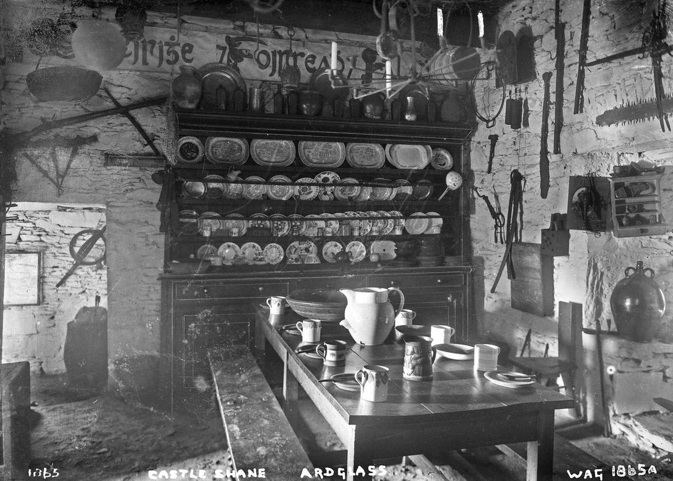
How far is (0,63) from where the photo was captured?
13.3 ft

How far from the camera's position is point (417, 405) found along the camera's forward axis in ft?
5.21

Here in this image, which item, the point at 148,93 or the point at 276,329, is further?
the point at 148,93

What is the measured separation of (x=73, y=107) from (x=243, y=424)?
131 inches

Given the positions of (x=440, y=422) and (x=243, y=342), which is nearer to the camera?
(x=440, y=422)

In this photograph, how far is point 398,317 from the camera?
2.61 meters

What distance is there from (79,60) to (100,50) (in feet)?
0.65

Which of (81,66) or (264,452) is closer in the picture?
(264,452)

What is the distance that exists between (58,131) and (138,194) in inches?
32.2

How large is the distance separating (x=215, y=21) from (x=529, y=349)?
4.08m

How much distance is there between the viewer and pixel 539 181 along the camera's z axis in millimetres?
4164

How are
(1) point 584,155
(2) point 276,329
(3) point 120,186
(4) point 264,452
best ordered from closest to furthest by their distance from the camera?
(4) point 264,452, (2) point 276,329, (1) point 584,155, (3) point 120,186

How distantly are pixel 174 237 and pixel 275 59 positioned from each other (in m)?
1.94

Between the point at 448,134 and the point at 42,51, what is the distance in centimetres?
374

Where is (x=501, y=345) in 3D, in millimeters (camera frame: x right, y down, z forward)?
(1471, 937, 4387)

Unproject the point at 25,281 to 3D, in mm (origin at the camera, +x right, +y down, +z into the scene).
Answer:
(-2600, 345, 4117)

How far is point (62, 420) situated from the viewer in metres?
3.52

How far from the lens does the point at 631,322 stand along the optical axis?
315 centimetres

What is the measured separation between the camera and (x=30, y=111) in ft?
13.5

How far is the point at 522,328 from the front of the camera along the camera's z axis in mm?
4375

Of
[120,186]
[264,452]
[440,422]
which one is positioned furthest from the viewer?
[120,186]

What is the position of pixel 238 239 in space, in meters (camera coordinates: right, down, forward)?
(-0.92, -0.01, 4.61)

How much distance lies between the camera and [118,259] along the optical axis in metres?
4.31
